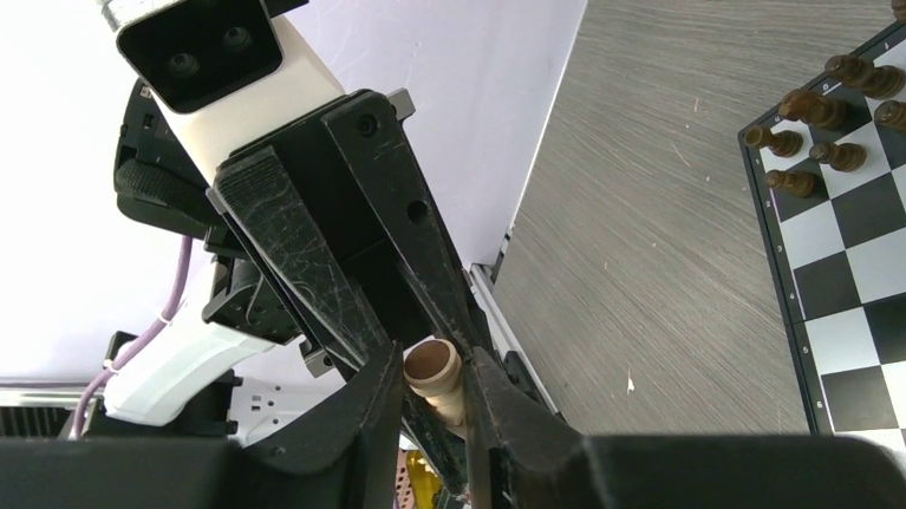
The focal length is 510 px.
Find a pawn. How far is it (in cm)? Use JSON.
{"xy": [846, 156], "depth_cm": 27.6}
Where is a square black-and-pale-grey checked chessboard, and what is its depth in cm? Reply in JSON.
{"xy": [855, 239], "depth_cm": 27.6}
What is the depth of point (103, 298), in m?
0.72
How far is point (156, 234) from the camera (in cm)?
68.2
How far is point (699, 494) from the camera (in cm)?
3.1
